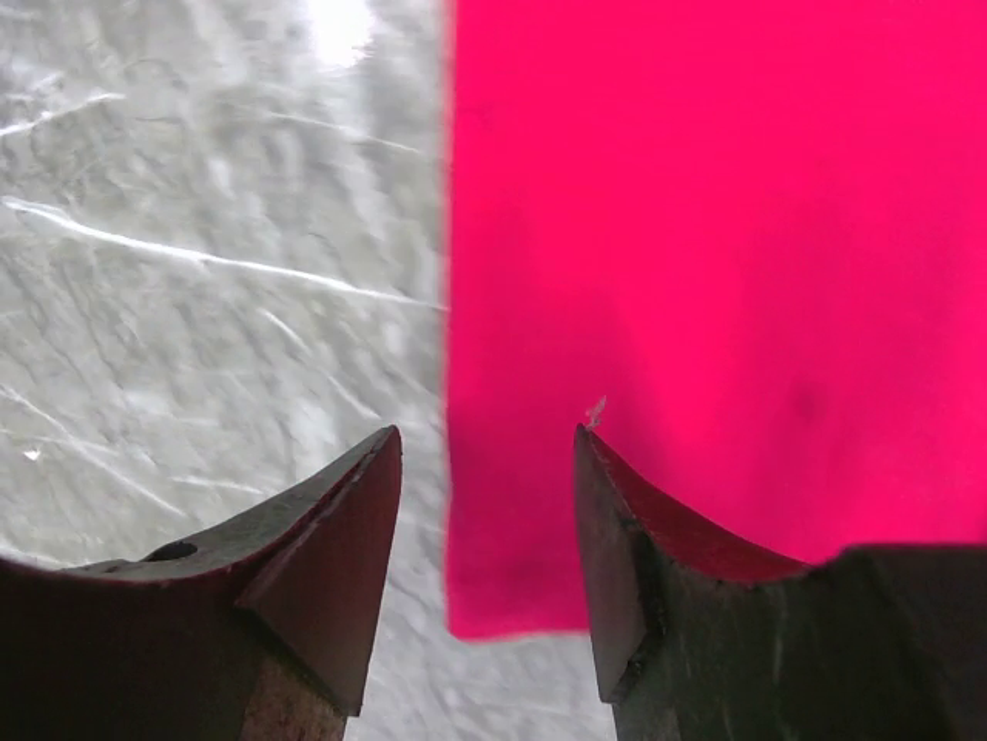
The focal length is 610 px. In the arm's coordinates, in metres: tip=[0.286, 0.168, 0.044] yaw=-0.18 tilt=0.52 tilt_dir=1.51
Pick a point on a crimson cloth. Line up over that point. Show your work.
Crimson cloth: pixel (720, 199)
Spot straight below the gripper: (494, 397)
Offset right in the image ≈ 0.057 m
Offset up in the image ≈ 0.055 m
Image right, in the arm's axes = (cos(yaw), sin(yaw)) = (cos(-0.18), sin(-0.18)) = (0.984, -0.179)
Image up, in the arm's axes = (-sin(yaw), cos(yaw)) = (0.179, 0.984)
Move = offset right × image right + offset up × image up = 0.057 × (0.984, -0.179) + 0.055 × (0.179, 0.984) = (0.066, 0.044) m
Goal = tip + move = (0.286, 0.168) + (0.066, 0.044) = (0.352, 0.212) m
Distance to move = √(0.066² + 0.044²) = 0.079 m
Already lined up (within 0.02 m)? 0.079 ≥ 0.02, so no
